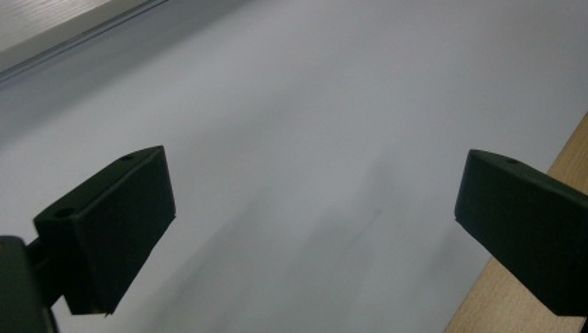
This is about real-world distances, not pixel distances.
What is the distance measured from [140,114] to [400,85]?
0.141 metres

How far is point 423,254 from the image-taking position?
4.81 inches

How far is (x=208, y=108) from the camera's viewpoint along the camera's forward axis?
0.158 meters

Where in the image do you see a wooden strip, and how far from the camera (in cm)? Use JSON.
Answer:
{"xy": [527, 312], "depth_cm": 11.3}

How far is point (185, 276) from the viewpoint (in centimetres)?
11.6

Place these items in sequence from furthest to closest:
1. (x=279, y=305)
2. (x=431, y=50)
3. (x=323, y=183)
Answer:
(x=431, y=50) > (x=323, y=183) > (x=279, y=305)

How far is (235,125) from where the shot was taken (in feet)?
0.501

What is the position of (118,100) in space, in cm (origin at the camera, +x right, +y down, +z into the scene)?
(-9.4, -3.5, 15.9)

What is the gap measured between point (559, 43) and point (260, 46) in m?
0.192

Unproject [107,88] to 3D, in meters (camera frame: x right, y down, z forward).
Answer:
(-0.102, -0.043, 0.164)

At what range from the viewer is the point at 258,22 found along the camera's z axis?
19.4 cm

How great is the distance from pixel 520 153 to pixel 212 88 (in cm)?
16.3

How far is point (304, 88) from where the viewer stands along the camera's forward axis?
16.7cm

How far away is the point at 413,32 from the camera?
0.193 metres

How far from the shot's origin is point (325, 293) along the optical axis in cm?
11.4

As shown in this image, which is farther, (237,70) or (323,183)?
(237,70)

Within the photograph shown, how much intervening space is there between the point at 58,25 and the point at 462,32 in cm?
24.2

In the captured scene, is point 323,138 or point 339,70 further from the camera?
point 339,70
